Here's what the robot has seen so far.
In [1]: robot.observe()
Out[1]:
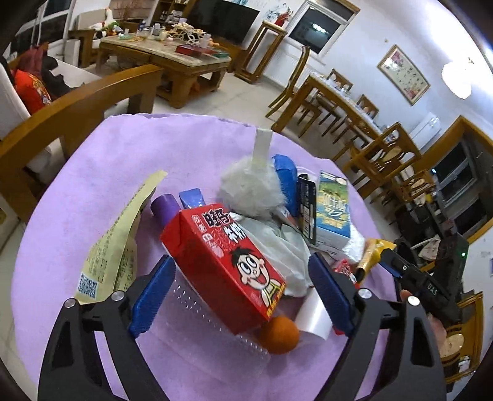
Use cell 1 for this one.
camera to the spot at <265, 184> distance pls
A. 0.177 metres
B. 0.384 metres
A

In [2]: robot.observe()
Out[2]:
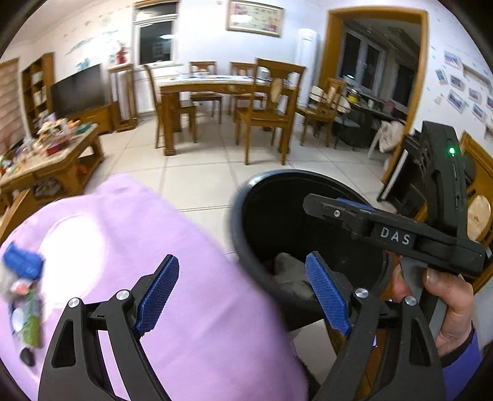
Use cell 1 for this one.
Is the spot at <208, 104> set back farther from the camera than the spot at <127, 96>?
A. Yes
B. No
A

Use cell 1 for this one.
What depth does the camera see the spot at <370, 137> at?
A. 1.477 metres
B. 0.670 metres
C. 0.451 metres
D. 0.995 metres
A

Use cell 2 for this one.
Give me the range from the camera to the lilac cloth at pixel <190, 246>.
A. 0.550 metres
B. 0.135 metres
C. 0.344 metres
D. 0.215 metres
D

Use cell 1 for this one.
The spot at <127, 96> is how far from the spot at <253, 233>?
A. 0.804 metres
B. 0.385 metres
A

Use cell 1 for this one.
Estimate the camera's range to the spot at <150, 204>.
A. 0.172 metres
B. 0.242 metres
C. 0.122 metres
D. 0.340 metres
A

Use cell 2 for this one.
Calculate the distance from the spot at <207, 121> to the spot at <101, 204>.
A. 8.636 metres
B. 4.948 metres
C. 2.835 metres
C

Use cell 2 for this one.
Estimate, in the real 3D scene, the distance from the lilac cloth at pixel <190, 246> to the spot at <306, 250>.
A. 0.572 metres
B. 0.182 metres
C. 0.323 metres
C

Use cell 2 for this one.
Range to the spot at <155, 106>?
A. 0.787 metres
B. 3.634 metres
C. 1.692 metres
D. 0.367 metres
C

